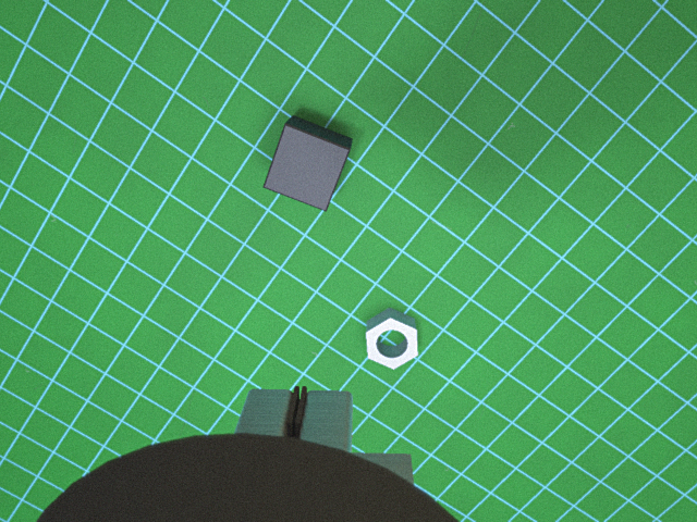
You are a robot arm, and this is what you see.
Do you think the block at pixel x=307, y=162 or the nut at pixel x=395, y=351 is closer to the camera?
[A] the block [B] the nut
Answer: A
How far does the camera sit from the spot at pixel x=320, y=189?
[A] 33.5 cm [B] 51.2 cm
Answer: A
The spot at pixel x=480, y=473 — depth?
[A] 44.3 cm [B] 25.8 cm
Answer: A
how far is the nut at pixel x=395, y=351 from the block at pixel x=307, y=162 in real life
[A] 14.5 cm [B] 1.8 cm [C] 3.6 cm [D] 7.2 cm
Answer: A
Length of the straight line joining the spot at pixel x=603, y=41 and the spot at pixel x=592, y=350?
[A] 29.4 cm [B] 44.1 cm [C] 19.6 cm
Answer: C
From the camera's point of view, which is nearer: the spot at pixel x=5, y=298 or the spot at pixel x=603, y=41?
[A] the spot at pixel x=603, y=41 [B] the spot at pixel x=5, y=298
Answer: A
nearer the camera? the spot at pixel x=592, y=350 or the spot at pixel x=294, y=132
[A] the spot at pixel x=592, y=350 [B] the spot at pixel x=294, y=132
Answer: B
